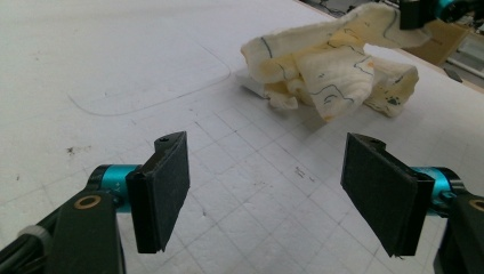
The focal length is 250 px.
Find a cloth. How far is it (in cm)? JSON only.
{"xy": [313, 67], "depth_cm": 19.3}
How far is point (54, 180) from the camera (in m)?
0.134
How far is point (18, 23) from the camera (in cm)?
23.7
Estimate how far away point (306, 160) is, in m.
0.188
